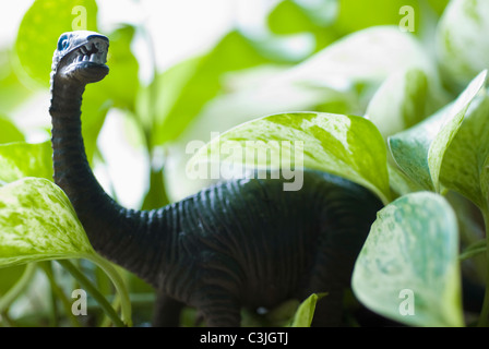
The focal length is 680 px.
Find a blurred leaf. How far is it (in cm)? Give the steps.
Pixel: (302, 147)
Edges: (202, 147), (385, 152)
Apparent size = sqrt((385 - 202)^2 + (152 - 147)^2) = 183 px
Actual size: about 5.0 cm
Depth = focal length * actual size / apparent size = 680 * 5.0 / 183 = 18.6 cm
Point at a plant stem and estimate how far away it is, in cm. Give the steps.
Pixel: (117, 285)
Edges: (95, 254), (131, 325)
Apparent size = sqrt((131 - 95)^2 + (325 - 254)^2) = 80 px
Actual size: about 2.3 cm
Depth = focal length * actual size / apparent size = 680 * 2.3 / 80 = 19.5 cm
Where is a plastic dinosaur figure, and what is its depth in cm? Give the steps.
Pixel: (210, 224)
Edges: (52, 139), (341, 289)
Apparent size = sqrt((341 - 52)^2 + (289 - 139)^2) = 326 px
Actual size: about 9.9 cm
Depth = focal length * actual size / apparent size = 680 * 9.9 / 326 = 20.7 cm
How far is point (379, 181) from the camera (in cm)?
19.5
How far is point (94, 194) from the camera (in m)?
0.192
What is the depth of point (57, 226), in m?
0.174
